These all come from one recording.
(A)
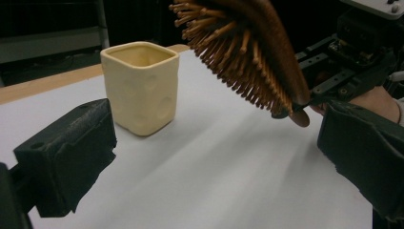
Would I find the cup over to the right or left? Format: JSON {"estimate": "left"}
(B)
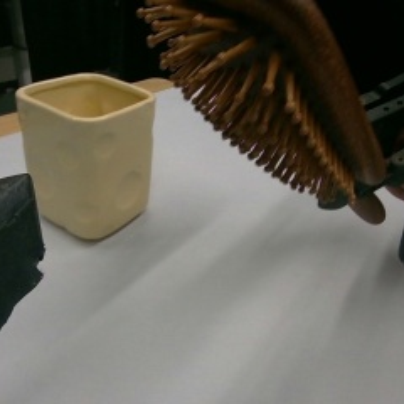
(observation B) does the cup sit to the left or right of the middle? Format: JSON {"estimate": "left"}
